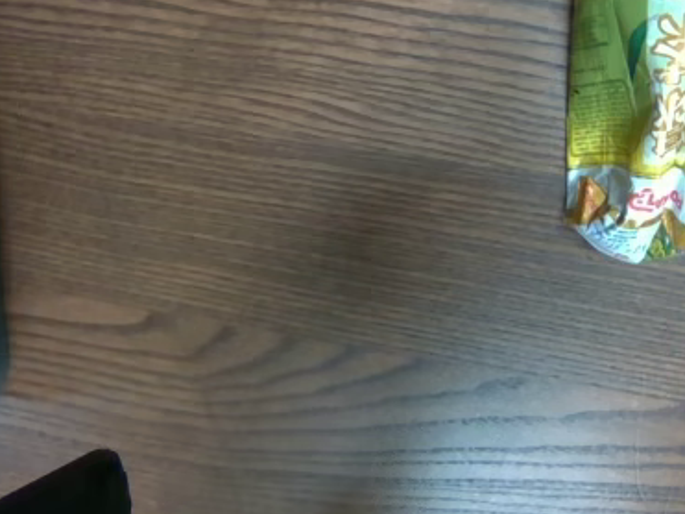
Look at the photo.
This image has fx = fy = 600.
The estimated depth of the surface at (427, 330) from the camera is 0.275 metres.
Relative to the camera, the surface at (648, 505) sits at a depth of 0.261 metres.
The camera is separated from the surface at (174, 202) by 0.298 metres.
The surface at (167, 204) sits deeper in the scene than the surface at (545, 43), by 0.065 metres.
